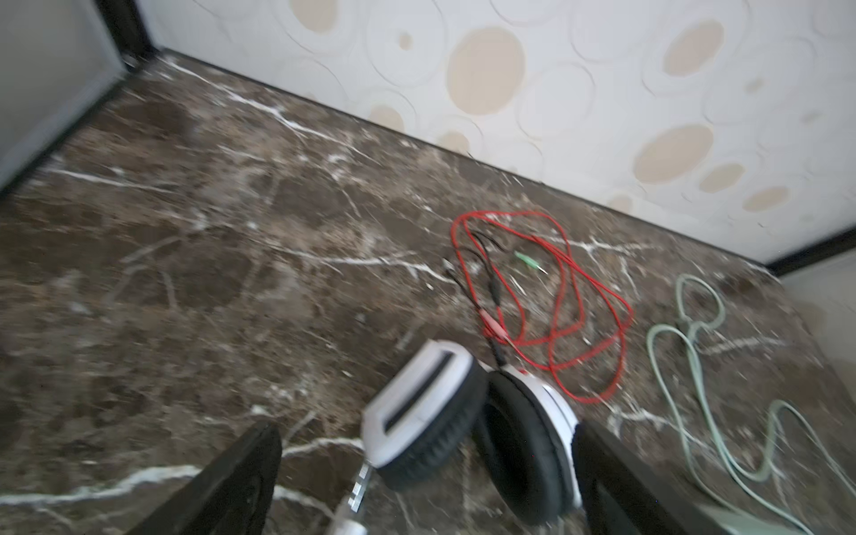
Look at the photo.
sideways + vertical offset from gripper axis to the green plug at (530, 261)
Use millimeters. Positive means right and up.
(144, -81)
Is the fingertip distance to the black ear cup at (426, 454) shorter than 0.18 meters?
Yep
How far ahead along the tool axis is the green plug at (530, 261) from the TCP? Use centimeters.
29.2
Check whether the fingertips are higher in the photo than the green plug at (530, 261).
Nope
